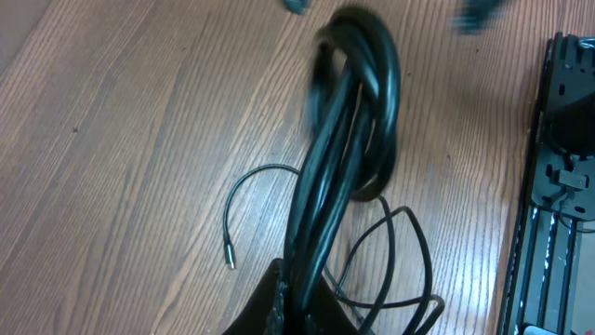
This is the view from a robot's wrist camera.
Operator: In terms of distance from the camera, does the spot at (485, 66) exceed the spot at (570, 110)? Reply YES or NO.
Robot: YES
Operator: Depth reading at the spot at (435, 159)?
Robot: 38.3 centimeters
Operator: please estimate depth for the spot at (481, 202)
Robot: 36.7 centimeters
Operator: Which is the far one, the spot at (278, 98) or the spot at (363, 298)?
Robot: the spot at (278, 98)
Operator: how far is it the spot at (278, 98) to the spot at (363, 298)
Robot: 27.4 centimeters
